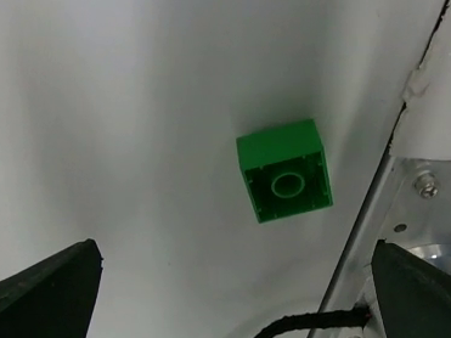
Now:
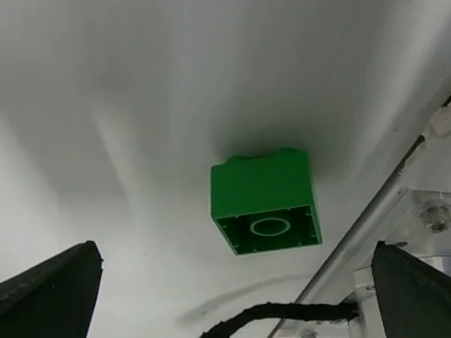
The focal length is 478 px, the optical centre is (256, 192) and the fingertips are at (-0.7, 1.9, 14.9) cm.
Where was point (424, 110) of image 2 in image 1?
[402, 76]
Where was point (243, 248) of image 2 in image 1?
[265, 214]
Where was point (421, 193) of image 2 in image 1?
[410, 162]
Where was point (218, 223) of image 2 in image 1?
[245, 176]
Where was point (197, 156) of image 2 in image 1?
[223, 131]
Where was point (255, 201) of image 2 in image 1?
[275, 154]
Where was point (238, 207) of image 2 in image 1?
[262, 160]
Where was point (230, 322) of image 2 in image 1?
out of view
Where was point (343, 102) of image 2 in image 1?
[339, 69]
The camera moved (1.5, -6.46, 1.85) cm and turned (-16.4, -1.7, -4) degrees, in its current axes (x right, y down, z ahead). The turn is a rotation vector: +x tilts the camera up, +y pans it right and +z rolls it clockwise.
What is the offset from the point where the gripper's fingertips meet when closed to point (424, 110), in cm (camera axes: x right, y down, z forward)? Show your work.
Same point in image 1: (402, 76)
Lens distortion: small
Corrected for the turn = (402, 76) rotated by (16.4, 1.7, 4) degrees = (450, -73)
Disparity in y = -73 − 110 = -183 px
Pixels from centre = -73 − 192 = -265 px
Depth = (focal length × move down − pixels from centre × move ahead) ÷ disparity = (478 × (-6.46) − (-265) × 1.85) ÷ (-183) = (-3087.88 − (-490.25)) ÷ (-183) = -2597.63 ÷ (-183) = 14.2 cm
Right of the camera = (x − centre x) × depth ÷ focal length = (424 − 256) × 14.2 ÷ 478 = 5.0 cm
Down from the camera = (y − centre y) × depth ÷ focal length = (110 − 192) × 14.2 ÷ 478 = -2.4 cm
From the fingertips = (right, down, depth) − fingertips = (5.0, -2.4, 14.2) − (-0.7, 1.9, 14.9) = (5.7, -4.3, -0.7) cm
Is that point where the fingertips would close? no
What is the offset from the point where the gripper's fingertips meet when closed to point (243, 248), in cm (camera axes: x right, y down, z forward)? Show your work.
Same point in image 1: (265, 214)
Lens distortion: small
Corrected for the turn = (265, 214) rotated by (16.4, 1.7, 4) degrees = (283, 76)
Disparity in y = 76 − 248 = -172 px
Pixels from centre = 76 − 192 = -116 px
Depth = (focal length × move down − pixels from centre × move ahead) ÷ disparity = (478 × (-6.46) − (-116) × 1.85) ÷ (-172) = (-3087.88 − (-214.6)) ÷ (-172) = -2873.28 ÷ (-172) = 16.7 cm
Right of the camera = (x − centre x) × depth ÷ focal length = (243 − 256) × 16.7 ÷ 478 = -0.5 cm
Down from the camera = (y − centre y) × depth ÷ focal length = (248 − 192) × 16.7 ÷ 478 = 2.0 cm
From the fingertips = (right, down, depth) − fingertips = (-0.5, 2.0, 16.7) − (-0.7, 1.9, 14.9) = (0.2, 0.1, 1.8) cm
Is that point where the fingertips would close? maybe
